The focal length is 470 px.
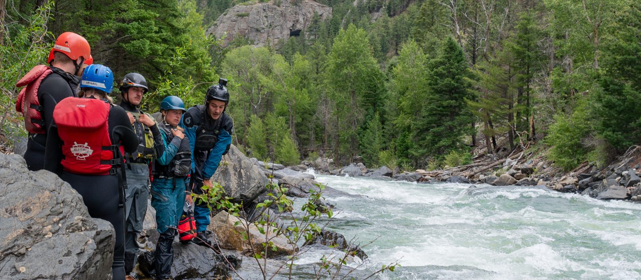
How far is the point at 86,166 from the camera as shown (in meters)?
3.07

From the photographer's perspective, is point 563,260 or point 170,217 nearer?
point 170,217

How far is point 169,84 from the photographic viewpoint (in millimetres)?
7870

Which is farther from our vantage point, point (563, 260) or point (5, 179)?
point (563, 260)

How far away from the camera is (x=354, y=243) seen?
8.48 m

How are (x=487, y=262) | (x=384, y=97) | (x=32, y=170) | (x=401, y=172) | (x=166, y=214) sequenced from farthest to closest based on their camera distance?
(x=384, y=97), (x=401, y=172), (x=487, y=262), (x=166, y=214), (x=32, y=170)

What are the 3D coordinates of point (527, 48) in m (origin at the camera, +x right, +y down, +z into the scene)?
(12.23, -5.40, 28.28)

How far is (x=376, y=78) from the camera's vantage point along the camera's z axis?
4329 centimetres

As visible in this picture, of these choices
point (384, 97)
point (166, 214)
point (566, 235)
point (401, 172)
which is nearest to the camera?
point (166, 214)

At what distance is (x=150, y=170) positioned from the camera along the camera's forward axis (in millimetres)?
4166

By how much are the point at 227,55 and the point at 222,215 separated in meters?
42.1

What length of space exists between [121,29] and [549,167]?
1993 centimetres

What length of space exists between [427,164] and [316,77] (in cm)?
2377

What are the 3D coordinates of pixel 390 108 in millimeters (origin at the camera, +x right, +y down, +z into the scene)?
(5936, -2662, 40662)

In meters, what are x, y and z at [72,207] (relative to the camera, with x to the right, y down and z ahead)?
(-1.53, 0.42, 2.89)

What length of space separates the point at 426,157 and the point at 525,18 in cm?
1100

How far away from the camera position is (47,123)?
3.16 meters

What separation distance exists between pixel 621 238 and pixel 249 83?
40967 mm

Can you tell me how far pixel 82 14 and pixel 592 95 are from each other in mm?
20049

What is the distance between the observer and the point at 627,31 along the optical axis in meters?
18.4

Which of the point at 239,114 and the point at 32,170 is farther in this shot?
the point at 239,114

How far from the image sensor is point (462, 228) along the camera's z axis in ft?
34.1

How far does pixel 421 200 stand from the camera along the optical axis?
16372 millimetres
